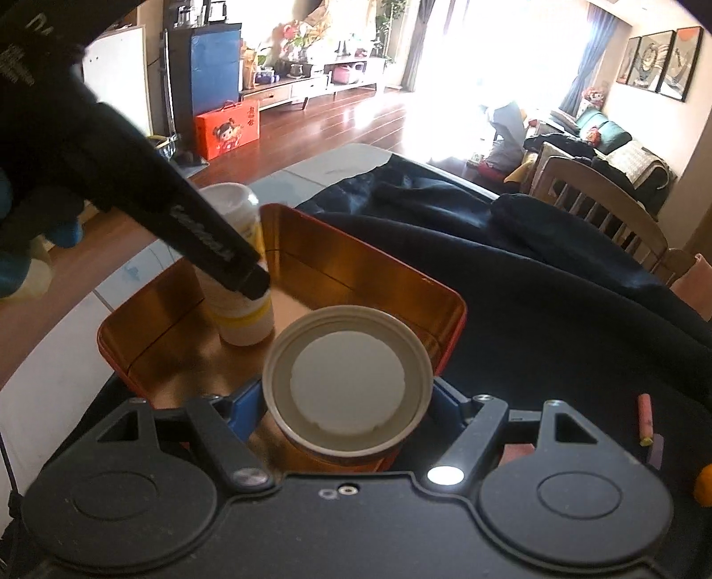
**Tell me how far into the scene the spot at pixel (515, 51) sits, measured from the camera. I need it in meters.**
2.964 m

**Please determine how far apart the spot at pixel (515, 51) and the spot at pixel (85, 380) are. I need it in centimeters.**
493.6 cm

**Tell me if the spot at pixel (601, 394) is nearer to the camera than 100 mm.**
No

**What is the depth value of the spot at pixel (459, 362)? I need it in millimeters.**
267 mm

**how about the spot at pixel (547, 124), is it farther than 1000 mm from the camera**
Yes

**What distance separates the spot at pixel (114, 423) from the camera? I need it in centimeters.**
6.8 cm

